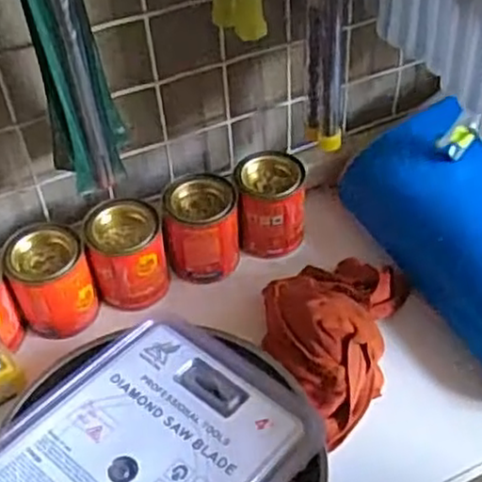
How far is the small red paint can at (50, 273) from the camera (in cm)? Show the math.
Endpoints: (31, 224), (69, 337)
Real span: about 8.6 cm
Span in the image = sqrt((69 - 31)^2 + (337 - 224)^2) = 119 px
Focal length: about 710 px
Depth = focal length * real span / span in the image = 710 * 8.6 / 119 = 51.3 cm
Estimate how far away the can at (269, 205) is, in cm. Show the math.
Endpoints: (269, 151), (269, 258)
Real span: about 8.4 cm
Span in the image = 258 - 151 = 107 px
Depth = focal length * real span / span in the image = 710 * 8.4 / 107 = 55.7 cm
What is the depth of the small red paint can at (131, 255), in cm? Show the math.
Endpoints: (115, 199), (138, 310)
Real span: about 8.4 cm
Span in the image = sqrt((138 - 115)^2 + (310 - 199)^2) = 113 px
Depth = focal length * real span / span in the image = 710 * 8.4 / 113 = 52.8 cm
